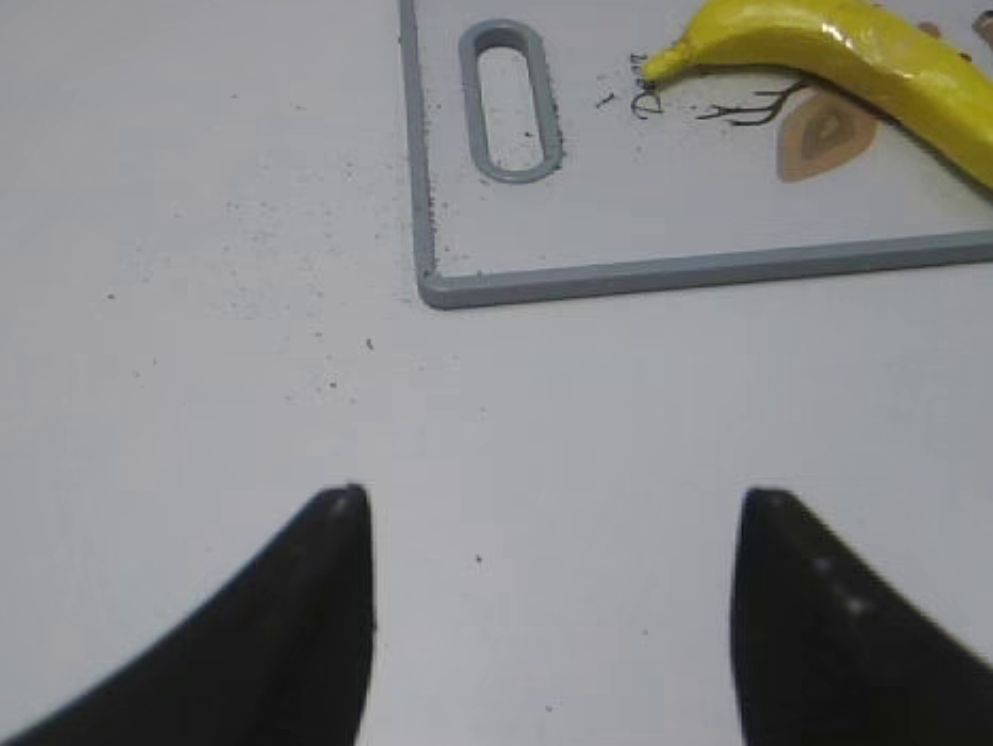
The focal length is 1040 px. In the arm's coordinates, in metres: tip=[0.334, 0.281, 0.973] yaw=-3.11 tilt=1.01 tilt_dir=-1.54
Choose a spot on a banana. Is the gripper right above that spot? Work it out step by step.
Banana: at (834, 37)
Spot straight below the gripper: below the image
Gap right in the image: about 0.128 m
Gap up in the image: about 0.325 m
Image right, in the arm's axes = (cos(yaw), sin(yaw)) = (cos(-3.11), sin(-3.11)) = (-1.000, -0.032)
Image up, in the arm's axes = (-sin(yaw), cos(yaw)) = (0.032, -1.000)
Move = gap right * image right + gap up * image up = 0.128 * (-1.000, -0.032) + 0.325 * (0.032, -1.000) = (-0.118, -0.329) m
Target = tip + move = (0.334, 0.281) + (-0.118, -0.329) = (0.216, -0.048) m
Distance to move = sqrt((-0.118)^2 + (-0.329)^2) = 0.350 m
Lined up (within 0.02 m)? 0.350 >= 0.02, so no
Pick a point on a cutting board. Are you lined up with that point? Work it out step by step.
Cutting board: at (563, 182)
Spot straight below the gripper: below the image
Gap right in the image: about 0.008 m
Gap up in the image: about 0.266 m
Image right, in the arm's axes = (cos(yaw), sin(yaw)) = (cos(-3.11), sin(-3.11)) = (-1.000, -0.032)
Image up, in the arm's axes = (-sin(yaw), cos(yaw)) = (0.032, -1.000)
Move = gap right * image right + gap up * image up = 0.008 * (-1.000, -0.032) + 0.266 * (0.032, -1.000) = (0.001, -0.266) m
Target = tip + move = (0.334, 0.281) + (0.001, -0.266) = (0.335, 0.015) m
Distance to move = sqrt(0.001^2 + (-0.266)^2) = 0.266 m
Lined up (within 0.02 m)? 0.266 >= 0.02, so no
